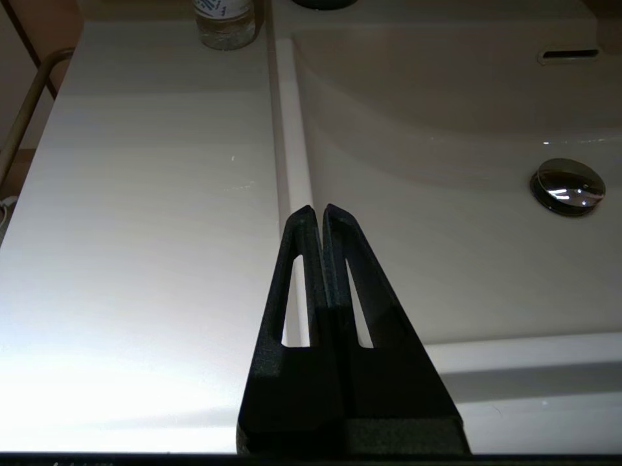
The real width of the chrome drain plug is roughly 6.7 cm.
